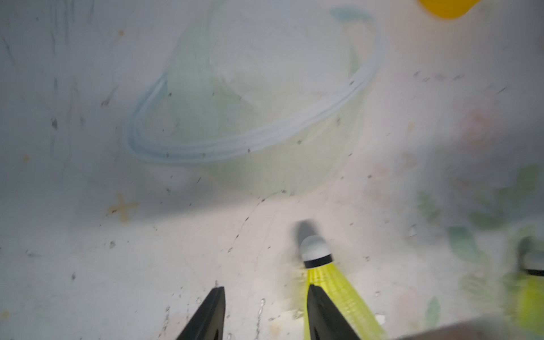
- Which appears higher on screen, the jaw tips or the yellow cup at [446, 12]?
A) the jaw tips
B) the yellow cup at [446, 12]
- B)
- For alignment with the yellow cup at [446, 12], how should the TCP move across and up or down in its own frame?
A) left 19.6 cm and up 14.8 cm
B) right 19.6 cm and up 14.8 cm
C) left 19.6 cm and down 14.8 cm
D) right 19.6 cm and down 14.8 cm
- B)
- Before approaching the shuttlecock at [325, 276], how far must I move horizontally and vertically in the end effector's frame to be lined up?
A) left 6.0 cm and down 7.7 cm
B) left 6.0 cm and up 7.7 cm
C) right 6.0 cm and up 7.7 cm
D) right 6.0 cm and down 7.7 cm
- D)
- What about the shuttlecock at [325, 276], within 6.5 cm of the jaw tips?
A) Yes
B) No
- B)
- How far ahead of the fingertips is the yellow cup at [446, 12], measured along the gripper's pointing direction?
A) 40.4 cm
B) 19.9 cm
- B)
